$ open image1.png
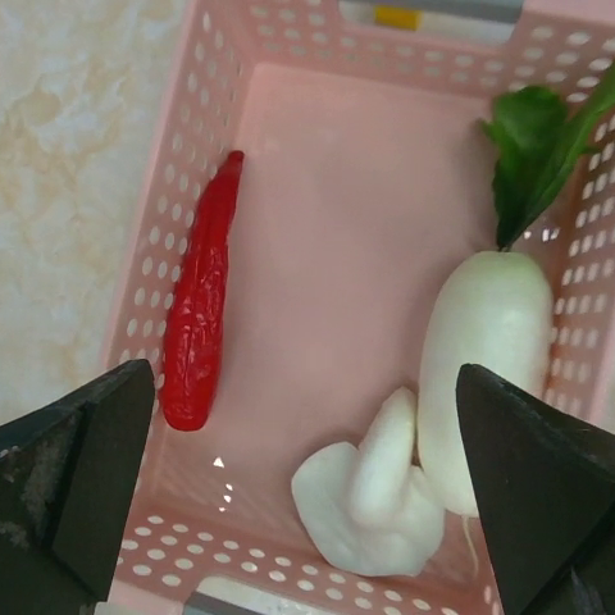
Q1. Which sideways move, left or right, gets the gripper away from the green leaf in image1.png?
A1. left

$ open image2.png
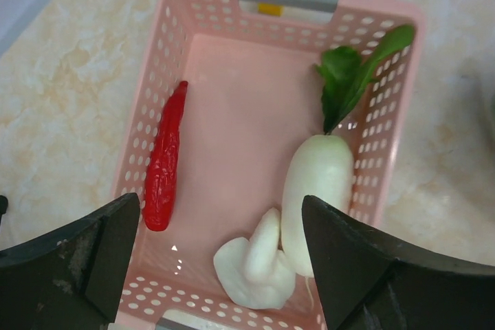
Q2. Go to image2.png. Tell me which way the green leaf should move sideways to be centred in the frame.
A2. left

